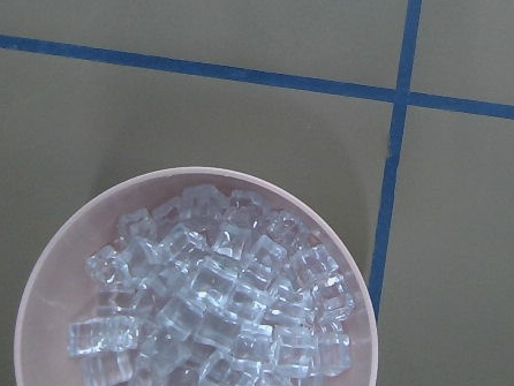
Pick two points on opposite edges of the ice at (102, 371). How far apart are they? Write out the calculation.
Physical span: about 3.0 cm
Opposite edges: (83, 374), (131, 367)
Span in pixels = sqrt((131 - 83)^2 + (374 - 367)^2) = 49 px
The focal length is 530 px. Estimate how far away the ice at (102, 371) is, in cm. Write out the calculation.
Depth = focal length * physical span / span in pixels = 530 * 3.0 / 49 = 32.4 cm
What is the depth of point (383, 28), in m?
0.40
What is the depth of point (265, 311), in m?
0.34
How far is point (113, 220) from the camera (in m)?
0.34
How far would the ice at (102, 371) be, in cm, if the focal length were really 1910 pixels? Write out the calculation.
Depth = focal length * physical span / span in pixels = 1910 * 3.0 / 49 = 116.9 cm
